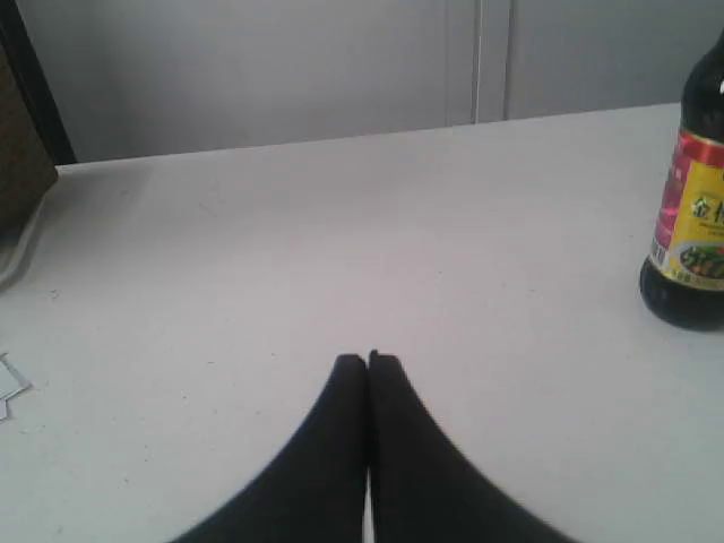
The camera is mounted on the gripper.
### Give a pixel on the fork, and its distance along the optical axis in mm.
I don't see the fork anywhere in the frame.

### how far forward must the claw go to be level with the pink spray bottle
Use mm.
I can't spot any pink spray bottle.

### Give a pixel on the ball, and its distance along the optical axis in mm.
I don't see any ball in this image.

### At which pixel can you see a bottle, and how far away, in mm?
(691, 215), 332 millimeters

